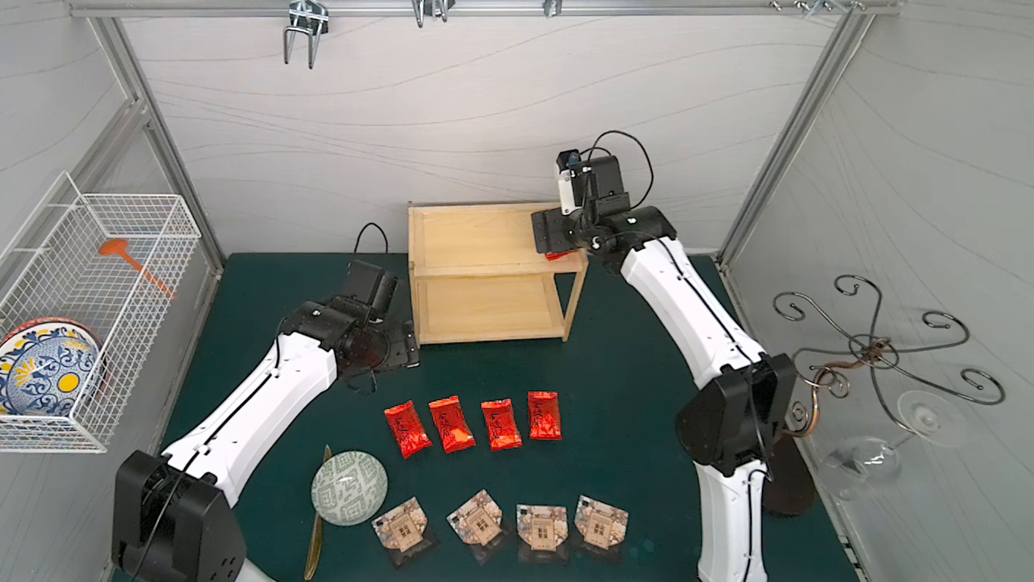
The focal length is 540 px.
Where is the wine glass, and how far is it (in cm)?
(926, 417), 60.0 cm
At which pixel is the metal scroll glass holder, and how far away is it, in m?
(855, 308), 0.729 m
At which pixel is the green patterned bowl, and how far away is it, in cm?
(348, 489), 88.3 cm
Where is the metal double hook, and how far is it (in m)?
(307, 14), 0.799 m
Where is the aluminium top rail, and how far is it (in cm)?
(463, 1), 80.0 cm
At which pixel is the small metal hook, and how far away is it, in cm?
(554, 1), 79.6 cm
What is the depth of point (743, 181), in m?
1.121
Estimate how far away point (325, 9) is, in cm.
80.9
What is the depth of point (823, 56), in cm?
91.3
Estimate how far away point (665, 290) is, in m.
0.607
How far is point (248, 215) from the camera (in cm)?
117.1
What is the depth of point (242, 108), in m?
0.988
